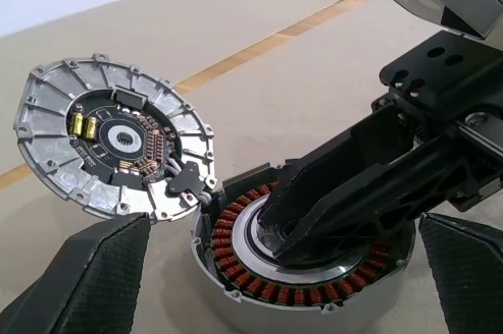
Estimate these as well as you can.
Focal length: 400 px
[INFO] required jaw opening for the round silvery lid near (x=113, y=141) (m): 0.09
[INFO] farther object (the copper-wound motor housing near (x=284, y=308) | the round silvery lid near (x=113, y=141)): round silvery lid
[INFO] the copper-wound motor housing near (x=284, y=308) → the round silvery lid near (x=113, y=141) length (m): 0.11
